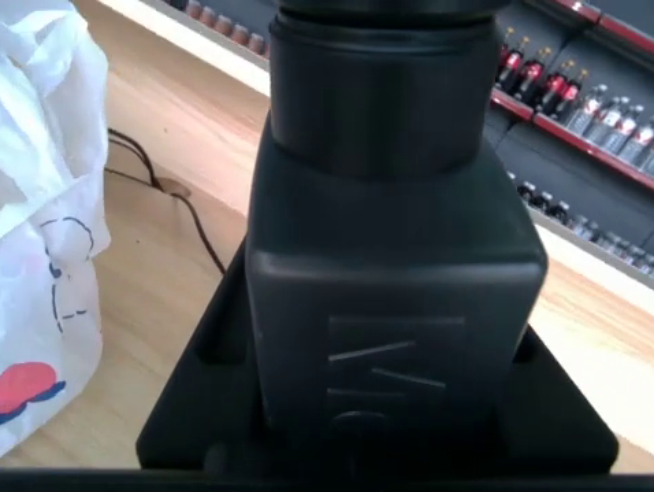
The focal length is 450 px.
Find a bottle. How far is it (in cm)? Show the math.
Location: (616, 137)
Edge pixels: (607, 151), (639, 106)
Span in pixels = √((639 - 607)² + (151 - 106)²) = 55 px
Physical span ≈ 18.5 cm
Depth = focal length · physical span / span in pixels = 450 · 18.5 / 55 = 151.4 cm
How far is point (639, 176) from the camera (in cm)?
159.3
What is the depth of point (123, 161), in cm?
50.9
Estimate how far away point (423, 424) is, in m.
0.070
